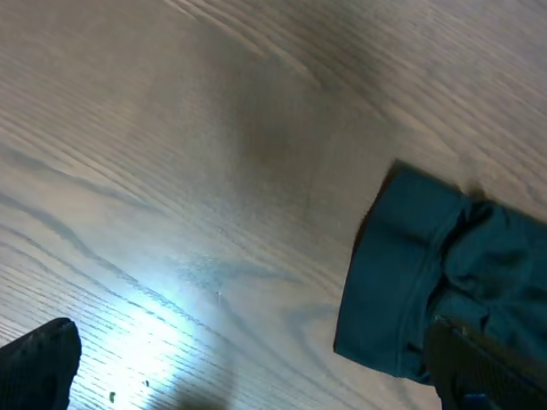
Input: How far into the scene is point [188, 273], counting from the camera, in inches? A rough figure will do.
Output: Maybe 14 inches.
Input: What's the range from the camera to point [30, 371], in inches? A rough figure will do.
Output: 3 inches from the camera.
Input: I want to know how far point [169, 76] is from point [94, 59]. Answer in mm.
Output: Best guess: 72 millimeters.
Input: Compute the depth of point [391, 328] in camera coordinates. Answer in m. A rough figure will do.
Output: Around 0.37 meters.
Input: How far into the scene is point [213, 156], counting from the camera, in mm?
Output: Estimated at 353 millimeters.
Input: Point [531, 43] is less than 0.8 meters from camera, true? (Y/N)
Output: Y
